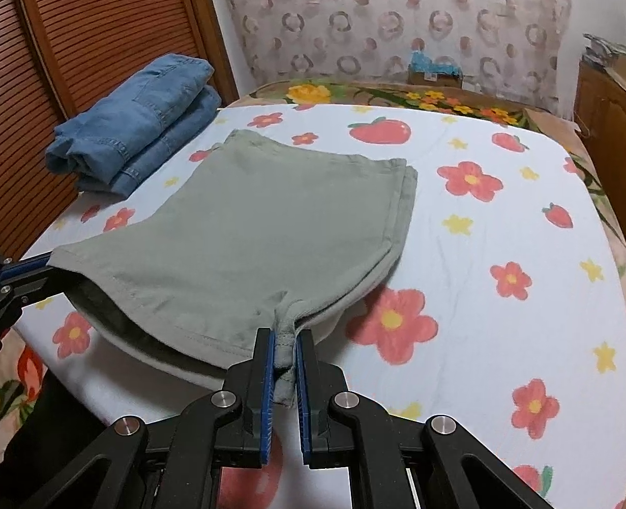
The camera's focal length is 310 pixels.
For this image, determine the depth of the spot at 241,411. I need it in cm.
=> Roughly 7.4 centimeters.
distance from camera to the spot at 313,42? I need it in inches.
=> Roughly 71.2 inches.
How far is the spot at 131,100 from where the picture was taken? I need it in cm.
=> Roughly 36.9 centimeters.
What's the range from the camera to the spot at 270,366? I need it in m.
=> Roughly 0.094 meters.
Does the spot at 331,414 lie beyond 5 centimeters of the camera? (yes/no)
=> Yes.
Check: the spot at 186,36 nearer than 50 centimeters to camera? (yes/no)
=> No.
